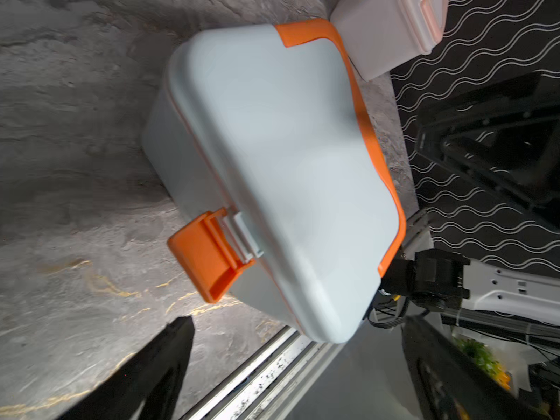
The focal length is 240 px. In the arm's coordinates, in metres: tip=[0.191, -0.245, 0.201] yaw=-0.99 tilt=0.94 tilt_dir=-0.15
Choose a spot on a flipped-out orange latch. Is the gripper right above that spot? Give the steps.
Flipped-out orange latch: pixel (211, 263)
Going straight down, the gripper lands at: (221, 301)
Offset right in the picture ≈ -0.007 m
Offset up in the picture ≈ 0.022 m
Picture right, in the arm's axes = (cos(yaw), sin(yaw)) = (cos(-0.99), sin(-0.99)) = (0.549, -0.836)
Picture up, in the arm's axes = (-sin(yaw), cos(yaw)) = (0.836, 0.549)
Move = offset right × picture right + offset up × picture up = -0.007 × (0.549, -0.836) + 0.022 × (0.836, 0.549) = (0.015, 0.018) m
New position = tip + move = (0.191, -0.245) + (0.015, 0.018) = (0.206, -0.227) m
Distance to move = √(0.015² + 0.018²) = 0.023 m
Lined up (within 0.02 m)? 0.023 ≥ 0.02, so no
